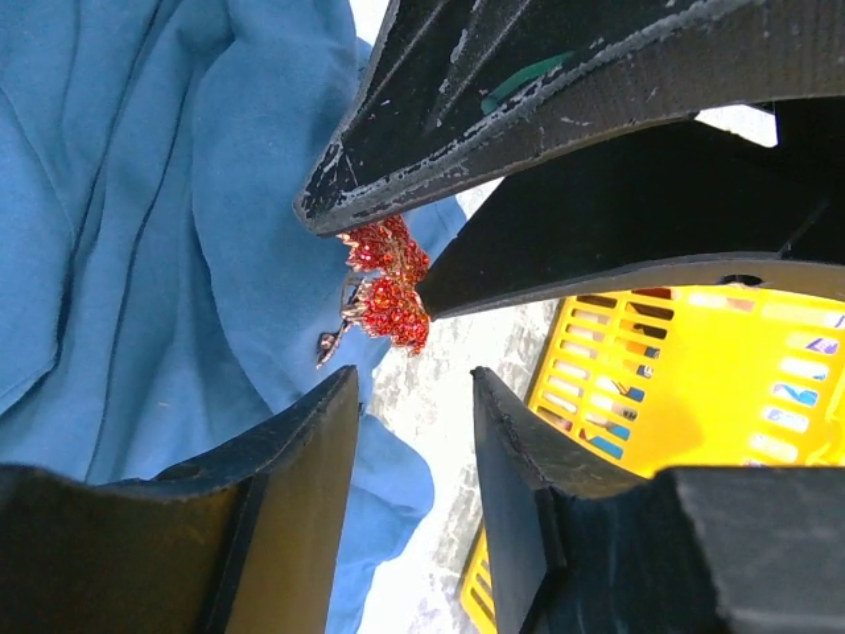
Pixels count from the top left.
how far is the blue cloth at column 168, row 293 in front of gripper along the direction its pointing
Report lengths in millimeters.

About 96 mm.

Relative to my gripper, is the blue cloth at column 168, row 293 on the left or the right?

Left, that's it.

